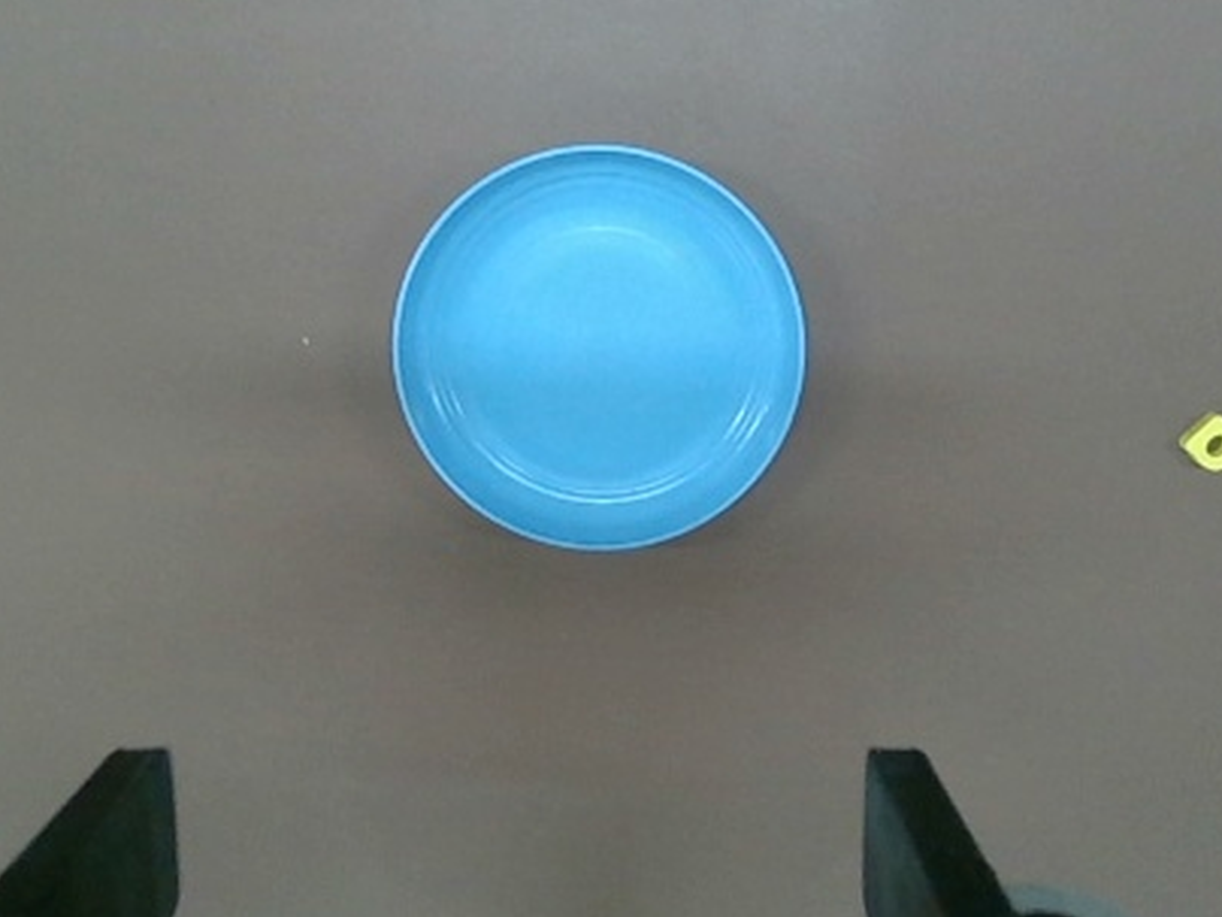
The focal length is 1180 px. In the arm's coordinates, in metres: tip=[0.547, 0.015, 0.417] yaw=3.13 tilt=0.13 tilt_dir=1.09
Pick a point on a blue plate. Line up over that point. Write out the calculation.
Blue plate: at (597, 331)
Spot straight below the gripper: (623, 287)
Offset right in the image: about -0.013 m
Offset up in the image: about -0.021 m
Image right, in the arm's axes = (cos(yaw), sin(yaw)) = (cos(3.13), sin(3.13)) = (-1.000, 0.012)
Image up, in the arm's axes = (-sin(yaw), cos(yaw)) = (-0.012, -1.000)
Move = offset right * image right + offset up * image up = -0.013 * (-1.000, 0.012) + (-0.021) * (-0.012, -1.000) = (0.013, 0.021) m
New position = tip + move = (0.547, 0.015) + (0.013, 0.021) = (0.560, 0.036) m
Distance to move = sqrt(0.013^2 + 0.021^2) = 0.025 m
Lined up to begin with (within 0.02 m)? 0.025 >= 0.02, so no
